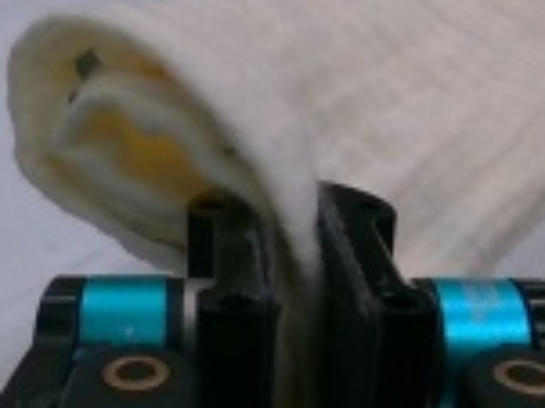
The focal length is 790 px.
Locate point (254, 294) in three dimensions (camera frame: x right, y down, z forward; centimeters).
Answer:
(-0.2, 0.9, 8.1)

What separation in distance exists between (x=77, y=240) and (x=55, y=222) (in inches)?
0.47

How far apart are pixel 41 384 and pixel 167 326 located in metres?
0.014

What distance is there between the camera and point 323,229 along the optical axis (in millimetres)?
96

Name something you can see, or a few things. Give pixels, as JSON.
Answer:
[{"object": "fabric", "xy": [449, 88]}]

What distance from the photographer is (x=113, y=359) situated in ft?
0.231

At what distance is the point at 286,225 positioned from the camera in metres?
0.095

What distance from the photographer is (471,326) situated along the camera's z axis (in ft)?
0.270

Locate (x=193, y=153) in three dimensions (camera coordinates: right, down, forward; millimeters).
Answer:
(-10, -6, 100)

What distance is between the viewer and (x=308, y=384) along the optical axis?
9.4 centimetres

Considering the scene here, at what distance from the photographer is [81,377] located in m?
0.067

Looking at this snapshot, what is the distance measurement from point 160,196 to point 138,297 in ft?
0.094

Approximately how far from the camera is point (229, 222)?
0.310 feet

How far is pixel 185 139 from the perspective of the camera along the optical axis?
9.9cm

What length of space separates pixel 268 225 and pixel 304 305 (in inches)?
0.41
